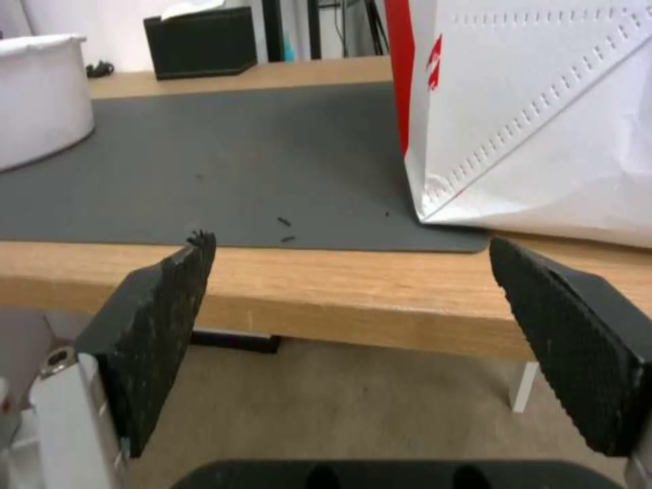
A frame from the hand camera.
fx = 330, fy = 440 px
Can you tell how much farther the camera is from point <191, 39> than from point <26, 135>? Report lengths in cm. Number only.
31.5
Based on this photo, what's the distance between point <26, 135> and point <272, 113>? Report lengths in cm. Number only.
29.5
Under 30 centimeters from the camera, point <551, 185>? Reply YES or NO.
YES.
